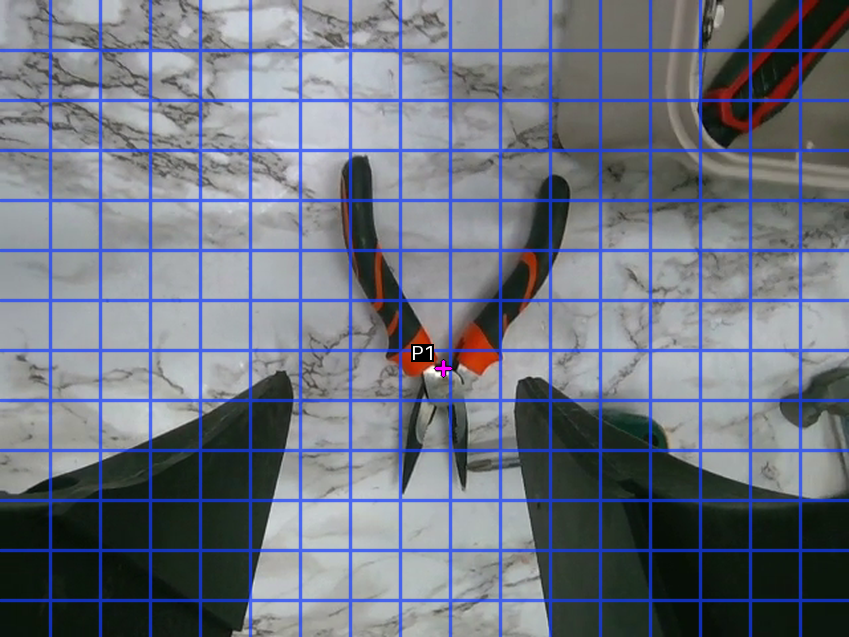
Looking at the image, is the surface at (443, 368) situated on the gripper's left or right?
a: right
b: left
a
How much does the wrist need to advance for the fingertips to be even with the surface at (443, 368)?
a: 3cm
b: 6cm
b
